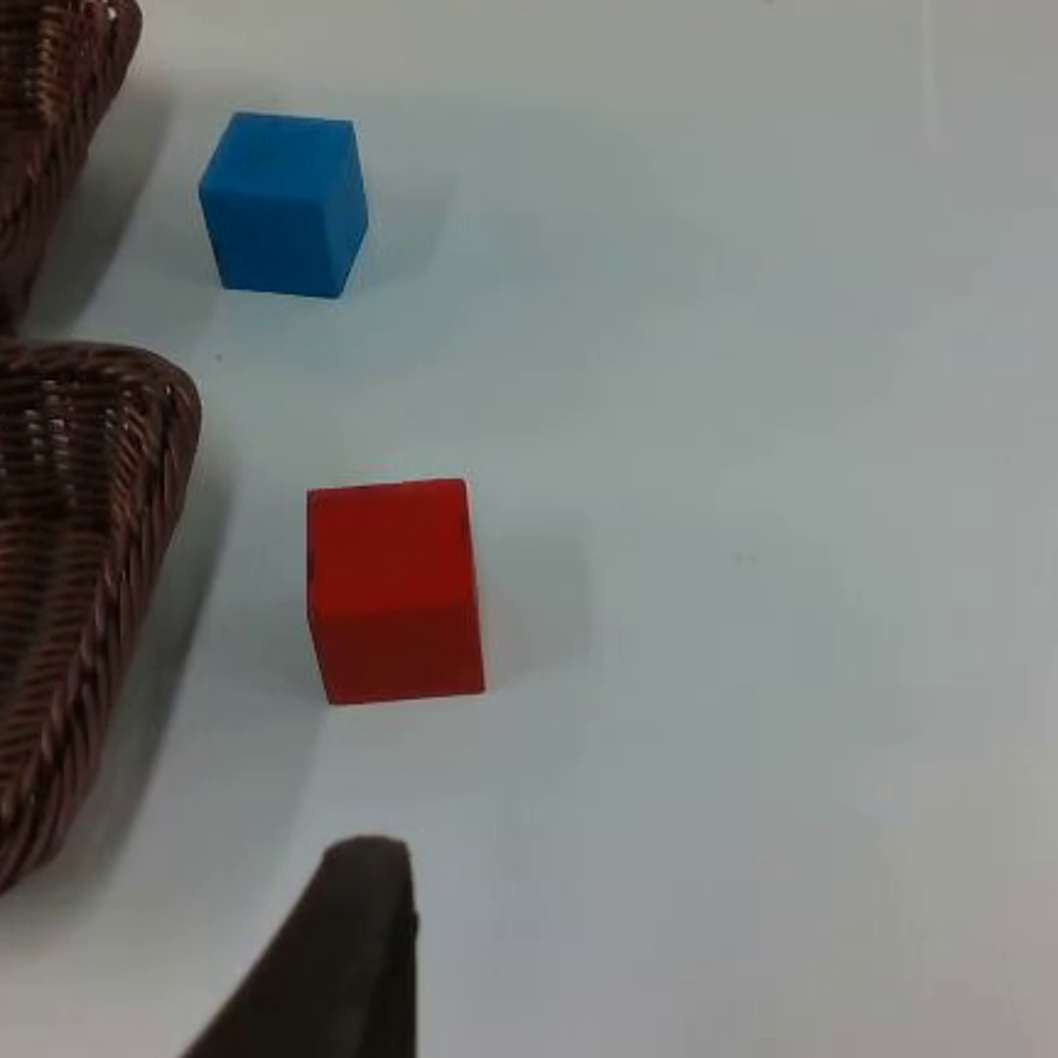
Which direction, right or left, would you tug the blue cube located at (283, 202) to get it farther from the middle of the image?
left
If I pad the canvas so the blue cube located at (283, 202) ends up centred, which side needs the extra padding, right or left?
left
